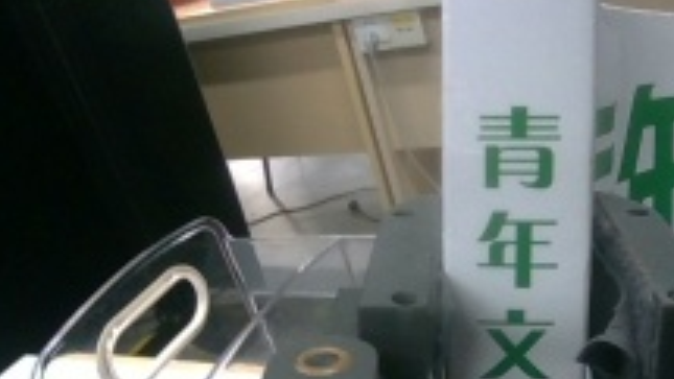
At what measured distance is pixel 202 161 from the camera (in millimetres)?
1554

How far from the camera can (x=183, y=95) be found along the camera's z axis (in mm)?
1490

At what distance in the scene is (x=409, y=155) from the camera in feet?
5.766

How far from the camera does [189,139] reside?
1534 mm

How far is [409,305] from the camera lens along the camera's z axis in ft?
0.247

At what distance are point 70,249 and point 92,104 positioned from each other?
13.35 inches

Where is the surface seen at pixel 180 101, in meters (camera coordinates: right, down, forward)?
(-0.317, -0.182, 1.498)

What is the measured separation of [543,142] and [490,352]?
0.028 m

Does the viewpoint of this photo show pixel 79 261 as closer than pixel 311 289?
No

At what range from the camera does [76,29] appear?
4.792ft

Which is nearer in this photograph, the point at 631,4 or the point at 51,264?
the point at 631,4

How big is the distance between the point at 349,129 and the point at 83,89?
23.52 inches

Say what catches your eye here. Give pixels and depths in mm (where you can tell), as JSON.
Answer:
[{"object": "white book", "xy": [518, 205], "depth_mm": 83}, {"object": "clear organizer", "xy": [152, 311]}]

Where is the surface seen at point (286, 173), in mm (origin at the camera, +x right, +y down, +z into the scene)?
(-177, -57, 2633)

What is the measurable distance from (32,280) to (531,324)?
1.613m

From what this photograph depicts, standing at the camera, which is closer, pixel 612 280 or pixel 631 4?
pixel 612 280

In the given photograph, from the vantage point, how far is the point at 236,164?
2.734 meters

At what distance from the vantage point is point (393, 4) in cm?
150.4
